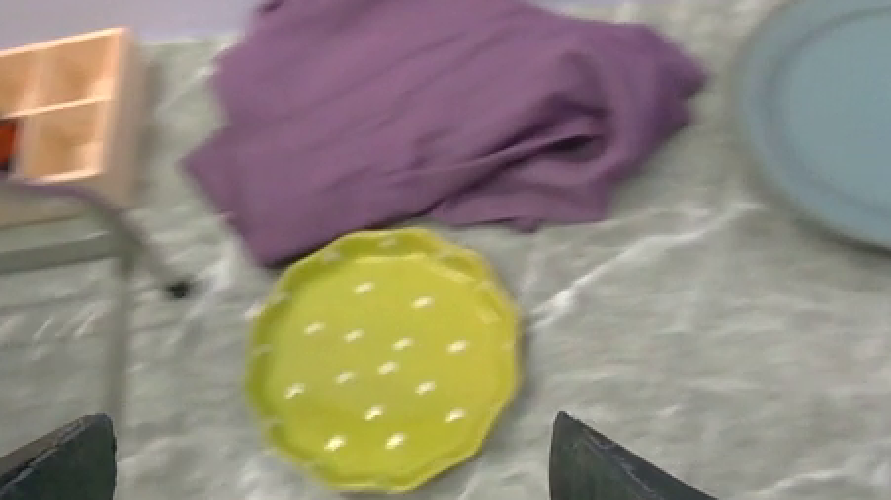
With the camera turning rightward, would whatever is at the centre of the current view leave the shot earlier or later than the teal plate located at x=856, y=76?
earlier
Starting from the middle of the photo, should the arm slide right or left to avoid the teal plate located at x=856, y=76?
left
